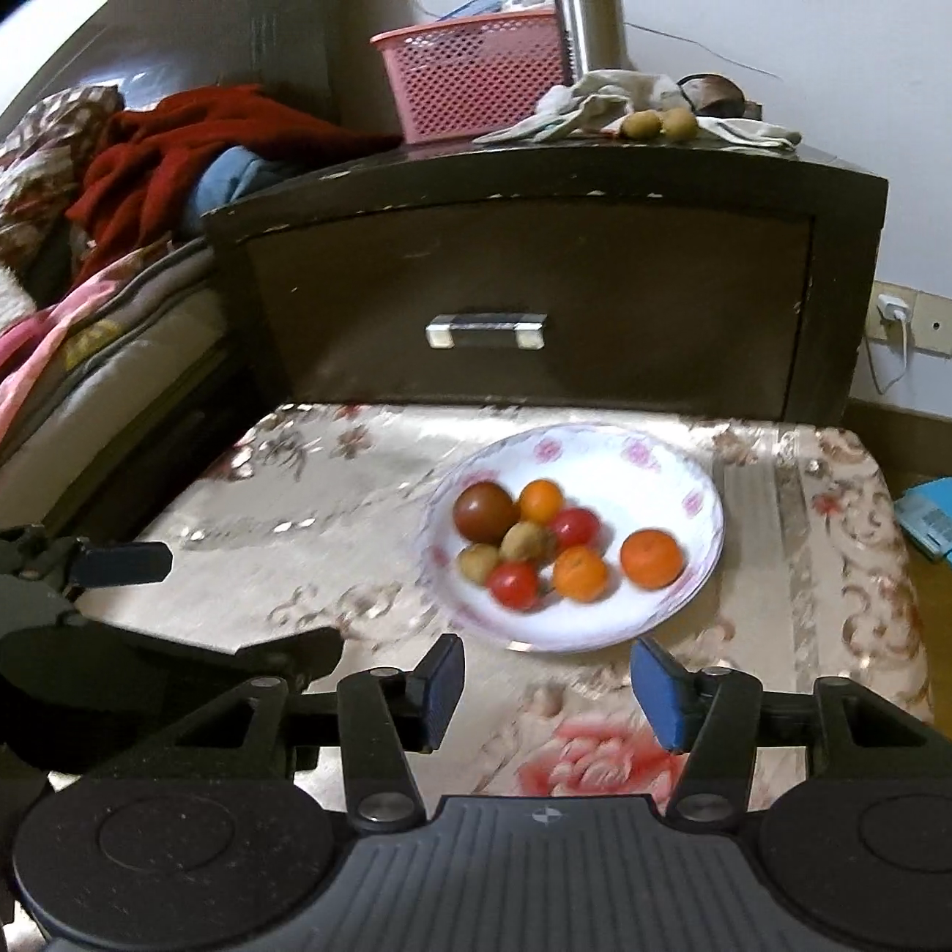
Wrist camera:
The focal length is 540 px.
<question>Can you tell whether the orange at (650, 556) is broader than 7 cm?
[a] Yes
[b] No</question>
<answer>b</answer>
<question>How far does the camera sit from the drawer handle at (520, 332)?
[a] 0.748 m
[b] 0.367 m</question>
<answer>b</answer>
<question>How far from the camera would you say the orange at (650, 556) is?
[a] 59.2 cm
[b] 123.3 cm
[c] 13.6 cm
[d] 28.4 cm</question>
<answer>d</answer>
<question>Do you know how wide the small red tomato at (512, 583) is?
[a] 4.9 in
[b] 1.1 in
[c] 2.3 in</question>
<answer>b</answer>
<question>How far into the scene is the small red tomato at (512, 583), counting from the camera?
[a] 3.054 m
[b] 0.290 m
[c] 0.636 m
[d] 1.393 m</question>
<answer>b</answer>
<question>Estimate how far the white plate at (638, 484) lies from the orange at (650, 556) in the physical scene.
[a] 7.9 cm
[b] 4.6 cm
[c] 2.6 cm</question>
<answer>a</answer>
